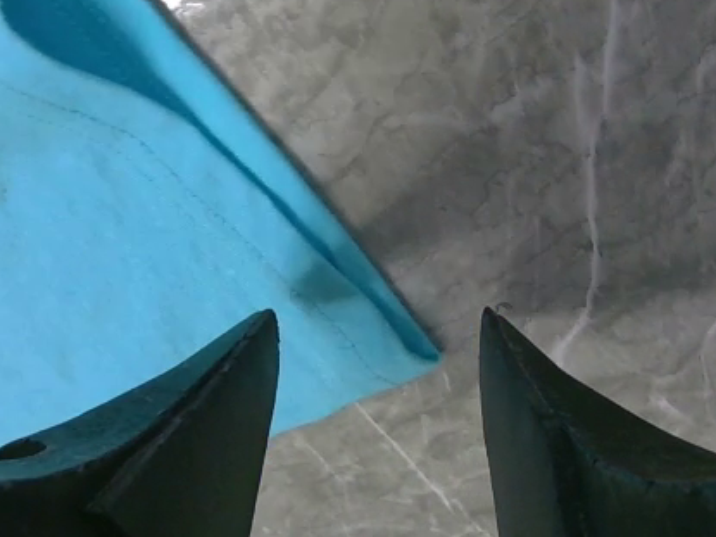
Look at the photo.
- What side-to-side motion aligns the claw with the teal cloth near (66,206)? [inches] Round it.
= 3 left
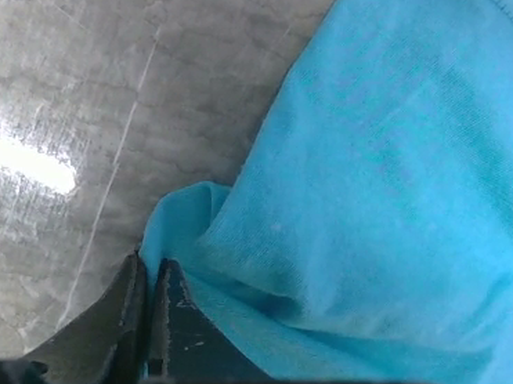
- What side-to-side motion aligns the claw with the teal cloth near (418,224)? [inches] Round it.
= 3 right
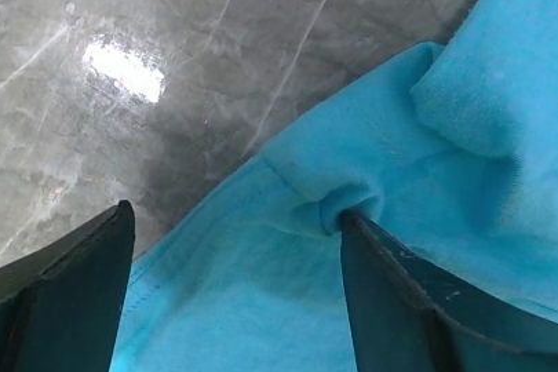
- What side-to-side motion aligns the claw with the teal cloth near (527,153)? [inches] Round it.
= 3 right
